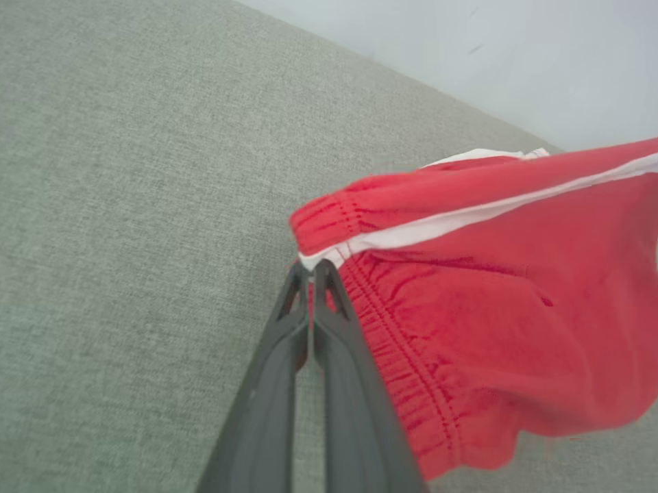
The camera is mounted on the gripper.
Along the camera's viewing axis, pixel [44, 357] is 10.7 centimetres out.
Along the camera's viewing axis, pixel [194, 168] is 16.4 centimetres out.
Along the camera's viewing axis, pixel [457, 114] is 31.8 centimetres out.
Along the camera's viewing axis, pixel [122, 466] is 10.3 centimetres out.
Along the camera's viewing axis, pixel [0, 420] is 9.5 centimetres out.
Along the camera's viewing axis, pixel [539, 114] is 52.7 centimetres out.
